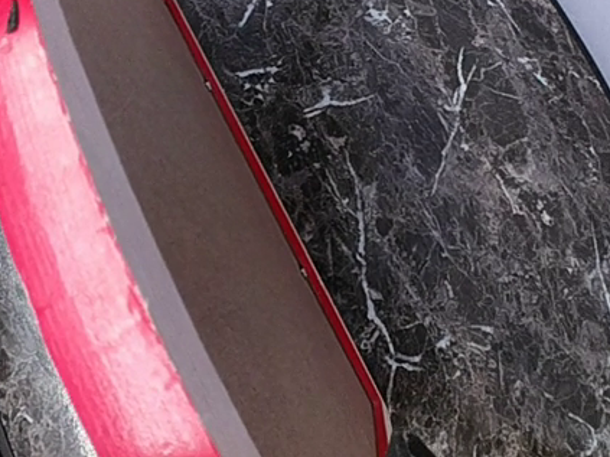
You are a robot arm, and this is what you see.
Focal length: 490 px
[request] Depth of pixel (362,203) from the viewer?
[reply] 42.5 cm, roughly.
[request] Give the depth of pixel (335,245) relative to the camera.
[reply] Depth: 41.3 cm.
[request] What's the spatial distance between pixel (335,245) and pixel (362,203)?
[reply] roughly 4.5 cm
[request] Say the depth of pixel (568,75).
[reply] 49.5 cm.
[request] Estimate the camera's range to pixel (548,169).
[reply] Approximately 46.2 cm.
[request] Of the two, pixel (81,332) and pixel (277,5), which one is farther back?
[reply] That would be pixel (277,5).
